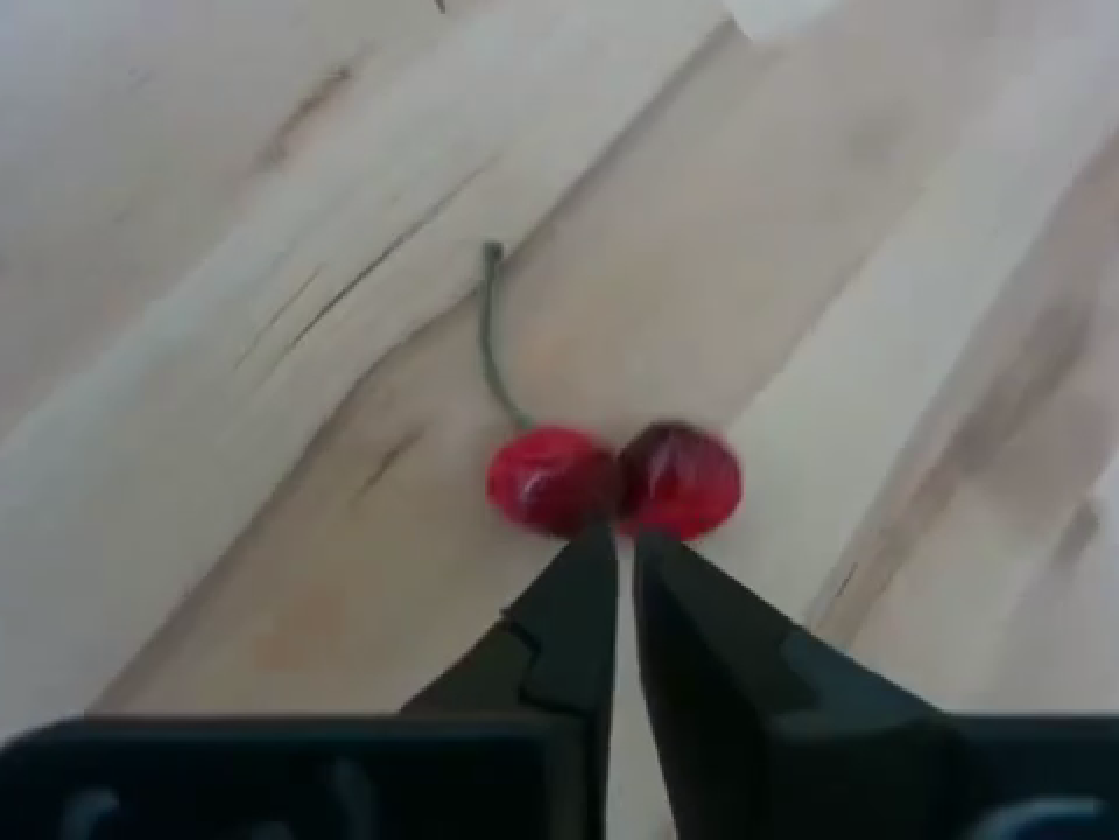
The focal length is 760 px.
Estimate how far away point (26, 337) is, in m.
0.11
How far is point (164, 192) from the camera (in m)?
0.12
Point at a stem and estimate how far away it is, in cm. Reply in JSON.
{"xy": [521, 418], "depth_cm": 13.5}
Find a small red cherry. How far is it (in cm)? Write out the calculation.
Location: (681, 470)
Edge pixels: (623, 481), (740, 481)
Size in pixels = 740 − 623 = 117 px
True size ≈ 2.2 cm
Depth = focal length × true size ÷ size in pixels = 760 × 2.2 ÷ 117 = 14.3 cm
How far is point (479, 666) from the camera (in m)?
0.07
